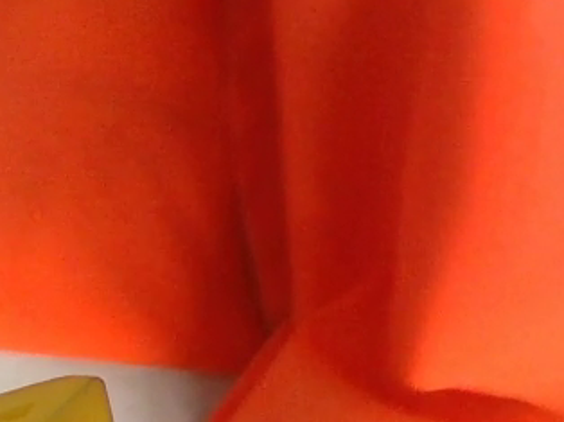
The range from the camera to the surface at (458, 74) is 5.6 inches.
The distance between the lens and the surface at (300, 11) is 6.5 inches.
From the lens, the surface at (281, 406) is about 6.5 inches away.
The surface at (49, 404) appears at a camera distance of 3.4 inches.
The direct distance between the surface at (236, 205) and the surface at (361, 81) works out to 3.0 inches.
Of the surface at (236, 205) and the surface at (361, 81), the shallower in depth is the surface at (361, 81).
